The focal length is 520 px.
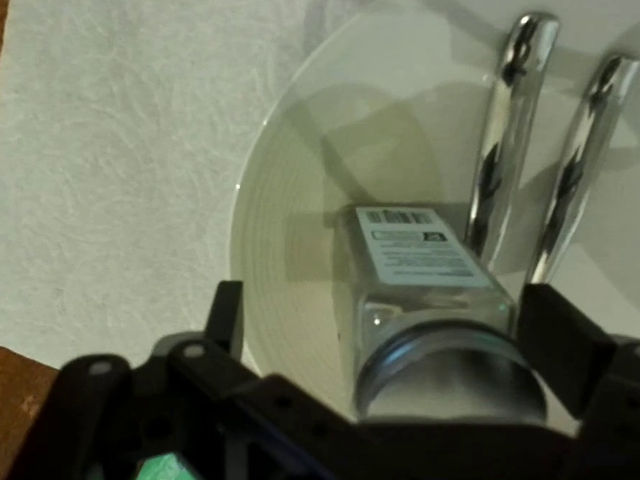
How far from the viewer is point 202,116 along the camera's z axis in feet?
0.682

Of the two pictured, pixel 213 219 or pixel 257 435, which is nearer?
pixel 257 435

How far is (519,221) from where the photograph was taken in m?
0.218

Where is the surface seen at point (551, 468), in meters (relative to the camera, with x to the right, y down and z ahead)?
(0.037, 0.037, 0.087)

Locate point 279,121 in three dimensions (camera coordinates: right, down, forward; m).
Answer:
(-0.014, -0.042, 0.184)

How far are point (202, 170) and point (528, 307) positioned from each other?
0.133 metres

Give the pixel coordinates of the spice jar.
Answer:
(426,292)

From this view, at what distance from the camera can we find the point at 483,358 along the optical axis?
122 millimetres

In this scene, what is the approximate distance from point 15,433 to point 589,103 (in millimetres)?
309

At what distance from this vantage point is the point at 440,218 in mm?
197

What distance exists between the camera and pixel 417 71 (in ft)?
0.633

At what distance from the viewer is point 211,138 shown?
211 mm

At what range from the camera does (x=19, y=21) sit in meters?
0.196

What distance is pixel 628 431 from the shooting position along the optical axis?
0.088m

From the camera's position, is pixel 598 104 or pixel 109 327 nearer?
pixel 598 104

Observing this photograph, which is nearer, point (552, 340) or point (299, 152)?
point (552, 340)

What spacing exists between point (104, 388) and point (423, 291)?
8.2 centimetres
